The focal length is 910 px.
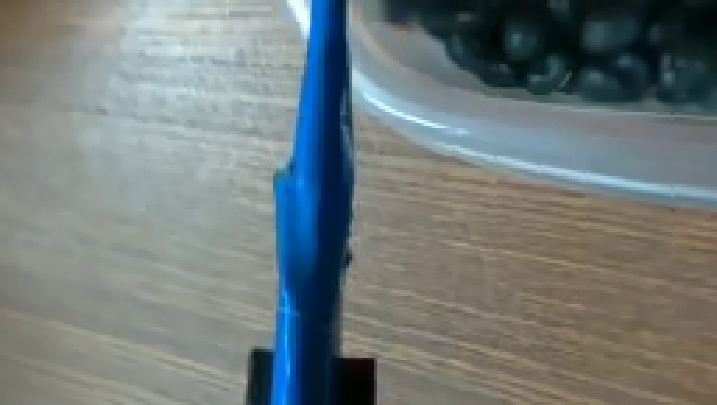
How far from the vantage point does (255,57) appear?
9.48 inches

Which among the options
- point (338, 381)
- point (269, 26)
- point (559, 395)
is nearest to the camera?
point (338, 381)

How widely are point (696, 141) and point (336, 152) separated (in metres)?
0.063

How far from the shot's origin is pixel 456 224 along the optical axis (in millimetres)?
220

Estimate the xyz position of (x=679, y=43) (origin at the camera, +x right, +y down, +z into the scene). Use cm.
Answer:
(5.6, -2.8, 16.0)

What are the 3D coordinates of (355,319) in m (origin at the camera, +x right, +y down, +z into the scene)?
(-0.001, 0.030, 0.232)

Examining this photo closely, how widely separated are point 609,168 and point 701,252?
72mm

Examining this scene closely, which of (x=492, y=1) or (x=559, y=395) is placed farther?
(x=559, y=395)

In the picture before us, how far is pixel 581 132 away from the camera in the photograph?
13.9 cm

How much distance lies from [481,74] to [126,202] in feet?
0.432

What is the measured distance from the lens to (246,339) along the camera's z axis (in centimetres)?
24.5

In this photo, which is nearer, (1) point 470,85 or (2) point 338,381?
(2) point 338,381

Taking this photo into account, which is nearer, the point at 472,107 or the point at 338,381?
the point at 338,381

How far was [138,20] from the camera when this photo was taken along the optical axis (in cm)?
25.6

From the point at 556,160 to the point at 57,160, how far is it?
7.01 inches

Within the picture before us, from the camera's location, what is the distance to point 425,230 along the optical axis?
0.733 feet

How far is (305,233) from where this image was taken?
0.300ft

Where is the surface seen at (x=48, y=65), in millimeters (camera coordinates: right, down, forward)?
(-95, -42, 270)

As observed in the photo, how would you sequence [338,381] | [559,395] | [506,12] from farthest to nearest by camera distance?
1. [559,395]
2. [506,12]
3. [338,381]

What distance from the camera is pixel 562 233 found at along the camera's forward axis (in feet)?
0.688

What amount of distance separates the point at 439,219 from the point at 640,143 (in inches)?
3.54

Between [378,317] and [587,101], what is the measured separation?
8.7 cm

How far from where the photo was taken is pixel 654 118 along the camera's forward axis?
13.7 centimetres
